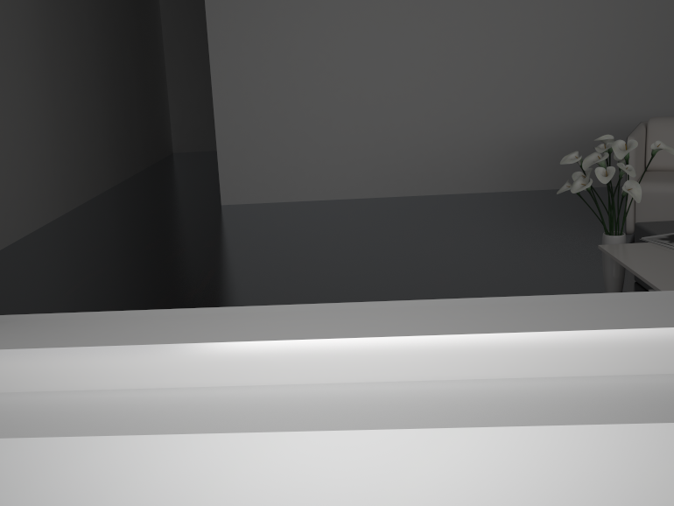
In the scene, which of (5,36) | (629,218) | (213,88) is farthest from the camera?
(213,88)

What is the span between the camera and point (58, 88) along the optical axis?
21.8 feet

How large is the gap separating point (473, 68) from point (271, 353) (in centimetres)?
579

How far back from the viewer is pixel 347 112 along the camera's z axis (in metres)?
6.52

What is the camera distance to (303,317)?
107 centimetres

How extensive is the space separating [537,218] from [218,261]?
91.7 inches

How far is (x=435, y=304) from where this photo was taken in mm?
1277

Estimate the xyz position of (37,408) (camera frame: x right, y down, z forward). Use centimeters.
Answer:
(-38, 19, 97)

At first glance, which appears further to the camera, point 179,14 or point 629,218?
point 179,14

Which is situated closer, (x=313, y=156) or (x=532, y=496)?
(x=532, y=496)

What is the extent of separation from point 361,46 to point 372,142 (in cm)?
81

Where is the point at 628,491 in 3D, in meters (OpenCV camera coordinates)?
(0.49, 0.40, 1.38)

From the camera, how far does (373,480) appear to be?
1389mm

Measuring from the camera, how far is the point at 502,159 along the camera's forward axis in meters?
6.59

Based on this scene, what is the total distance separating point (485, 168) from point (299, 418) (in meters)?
5.92

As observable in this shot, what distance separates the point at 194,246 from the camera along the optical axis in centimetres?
536

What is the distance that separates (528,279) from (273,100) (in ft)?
10.2

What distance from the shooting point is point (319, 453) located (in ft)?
4.53

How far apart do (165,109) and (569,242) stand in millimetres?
6857

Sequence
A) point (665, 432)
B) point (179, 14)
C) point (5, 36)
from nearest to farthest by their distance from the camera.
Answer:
point (665, 432) < point (5, 36) < point (179, 14)

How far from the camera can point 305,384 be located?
1.00 metres

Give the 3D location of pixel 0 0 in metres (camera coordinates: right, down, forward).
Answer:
(-2.54, -1.90, 5.57)

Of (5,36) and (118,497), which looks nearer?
(118,497)
